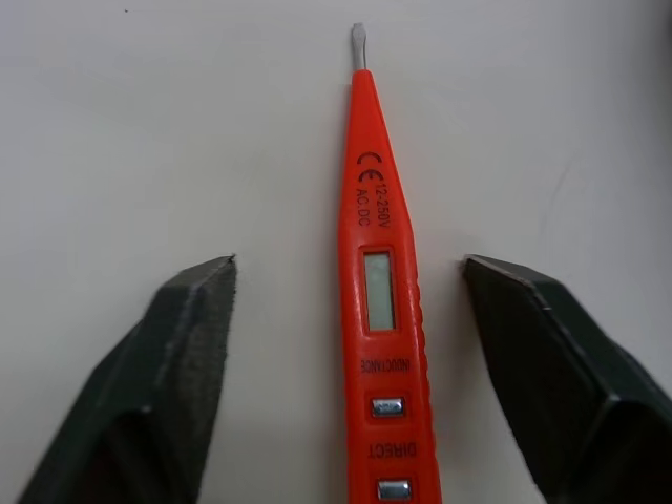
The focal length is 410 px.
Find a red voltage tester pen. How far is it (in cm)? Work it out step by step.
Location: (380, 316)
Edge pixels: (340, 266), (415, 262)
Span in pixels = √((415 − 340)² + (266 − 262)²) = 75 px
Physical span ≈ 1.7 cm
Depth = focal length × physical span ÷ span in pixels = 410 × 1.7 ÷ 75 = 9.3 cm
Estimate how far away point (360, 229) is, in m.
0.097
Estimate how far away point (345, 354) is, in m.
0.091
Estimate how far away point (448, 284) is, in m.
0.099
